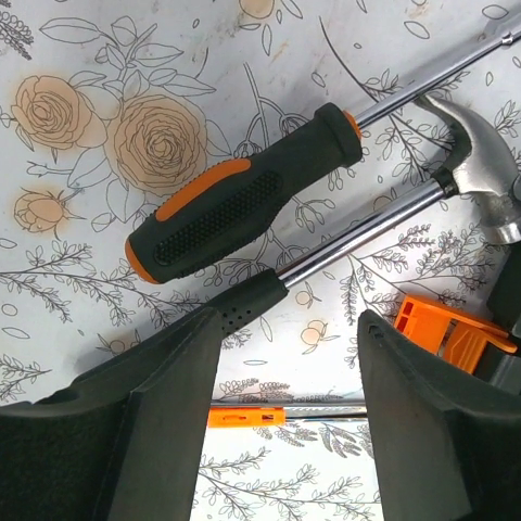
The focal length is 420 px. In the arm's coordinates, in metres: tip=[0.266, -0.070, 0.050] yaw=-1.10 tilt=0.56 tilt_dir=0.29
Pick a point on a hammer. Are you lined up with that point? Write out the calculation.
Hammer: at (480, 168)
Where the gripper would land: (280, 288)
Gap right in the image ≈ 0.080 m
Gap up in the image ≈ 0.049 m
Image right, in the arm's axes = (cos(yaw), sin(yaw)) = (cos(-1.10), sin(-1.10)) = (0.454, -0.891)
Image up, in the arm's axes = (-sin(yaw), cos(yaw)) = (0.891, 0.454)
Move = gap right × image right + gap up × image up = 0.080 × (0.454, -0.891) + 0.049 × (0.891, 0.454) = (0.080, -0.049) m
Target = tip + move = (0.266, -0.070) + (0.080, -0.049) = (0.346, -0.119) m
Length of the move = √(0.080² + (-0.049)²) = 0.094 m
Lined up (within 0.02 m)? 0.094 ≥ 0.02, so no
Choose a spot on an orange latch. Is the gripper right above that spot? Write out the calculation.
Orange latch: at (423, 319)
Where the gripper would land: (280, 288)
Gap right in the image ≈ 0.067 m
Gap up in the image ≈ -0.021 m
Image right, in the arm's axes = (cos(yaw), sin(yaw)) = (cos(-1.10), sin(-1.10)) = (0.454, -0.891)
Image up, in the arm's axes = (-sin(yaw), cos(yaw)) = (0.891, 0.454)
Move = gap right × image right + gap up × image up = 0.067 × (0.454, -0.891) + (-0.021) × (0.891, 0.454) = (0.012, -0.069) m
Target = tip + move = (0.266, -0.070) + (0.012, -0.069) = (0.278, -0.139) m
Length of the move = √(0.012² + (-0.069)²) = 0.070 m
Lined up (within 0.02 m)? 0.070 ≥ 0.02, so no
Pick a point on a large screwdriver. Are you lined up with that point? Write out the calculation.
Large screwdriver: at (233, 201)
Where the gripper would land: (280, 288)
Gap right in the image ≈ -0.017 m
Gap up in the image ≈ 0.040 m
Image right, in the arm's axes = (cos(yaw), sin(yaw)) = (cos(-1.10), sin(-1.10)) = (0.454, -0.891)
Image up, in the arm's axes = (-sin(yaw), cos(yaw)) = (0.891, 0.454)
Move = gap right × image right + gap up × image up = -0.017 × (0.454, -0.891) + 0.040 × (0.891, 0.454) = (0.028, 0.033) m
Target = tip + move = (0.266, -0.070) + (0.028, 0.033) = (0.294, -0.037) m
Length of the move = √(0.028² + 0.033²) = 0.043 m
Lined up (within 0.02 m)? 0.043 ≥ 0.02, so no
